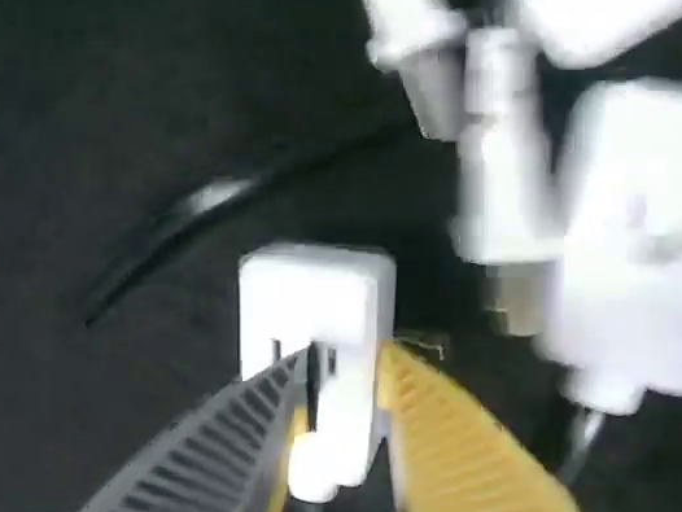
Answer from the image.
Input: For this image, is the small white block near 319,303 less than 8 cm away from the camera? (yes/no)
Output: No
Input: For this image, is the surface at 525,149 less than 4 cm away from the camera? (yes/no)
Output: No
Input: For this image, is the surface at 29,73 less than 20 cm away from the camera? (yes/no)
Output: Yes
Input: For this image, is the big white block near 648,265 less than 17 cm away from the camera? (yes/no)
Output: Yes
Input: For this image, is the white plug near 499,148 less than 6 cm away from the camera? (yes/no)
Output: No
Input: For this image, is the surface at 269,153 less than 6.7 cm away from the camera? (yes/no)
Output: No
